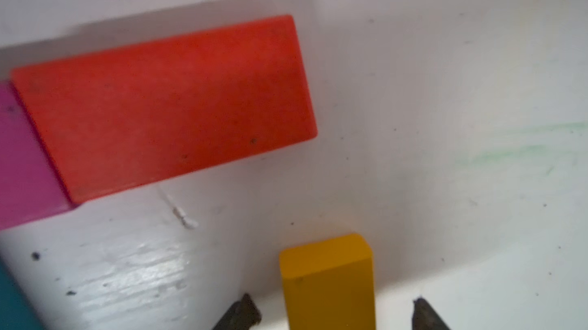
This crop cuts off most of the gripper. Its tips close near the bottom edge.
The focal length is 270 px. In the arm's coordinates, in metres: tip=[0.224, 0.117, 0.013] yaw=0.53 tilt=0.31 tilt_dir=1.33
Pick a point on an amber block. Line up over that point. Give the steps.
Amber block: at (329, 318)
Where the gripper would land: (325, 314)
Gap right in the image ≈ -0.001 m
Gap up in the image ≈ 0.009 m
Image right, in the arm's axes = (cos(yaw), sin(yaw)) = (cos(0.53), sin(0.53)) = (0.863, 0.506)
Image up, in the arm's axes = (-sin(yaw), cos(yaw)) = (-0.506, 0.863)
Move = gap right × image right + gap up × image up = -0.001 × (0.863, 0.506) + 0.009 × (-0.506, 0.863) = (-0.005, 0.007) m
Goal = tip + move = (0.224, 0.117) + (-0.005, 0.007) = (0.219, 0.124) m
Length of the move = √((-0.005)² + 0.007²) = 0.009 m
Lined up before moving (within 0.02 m)? 0.009 < 0.02, so yes
